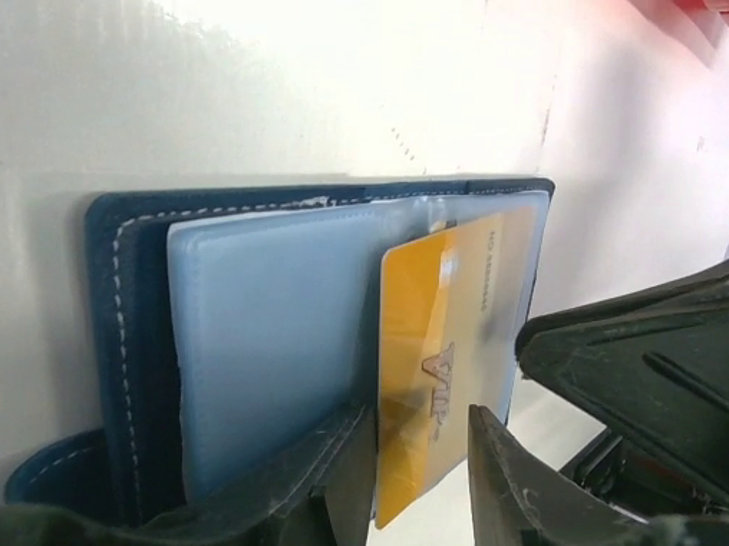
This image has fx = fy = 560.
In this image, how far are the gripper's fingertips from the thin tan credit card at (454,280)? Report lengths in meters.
0.037 meters
